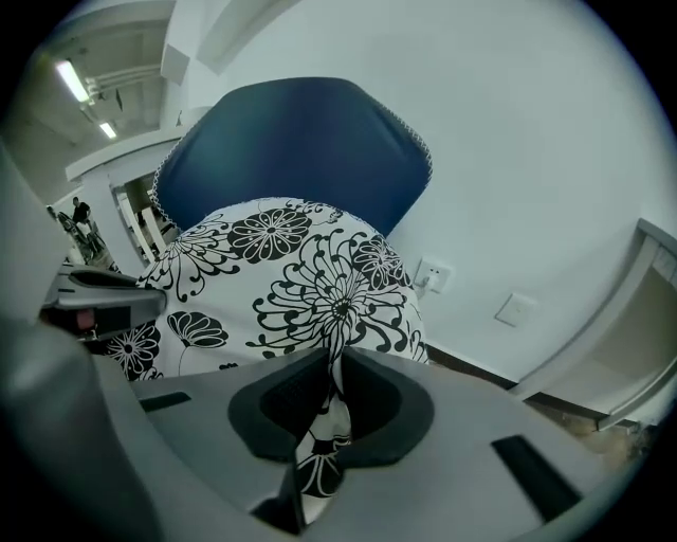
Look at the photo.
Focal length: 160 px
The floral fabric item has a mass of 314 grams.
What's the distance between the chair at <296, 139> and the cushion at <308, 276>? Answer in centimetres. I'd say 22.6 cm.
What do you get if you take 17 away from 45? Taking 17 away from 45 leaves 28.
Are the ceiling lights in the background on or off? Switched on
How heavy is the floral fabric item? The floral fabric item has a mass of 314 grams.
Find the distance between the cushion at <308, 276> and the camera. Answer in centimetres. 14.0 cm.
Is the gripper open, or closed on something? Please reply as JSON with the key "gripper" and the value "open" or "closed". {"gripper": "closed"}
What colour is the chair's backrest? Dark blue
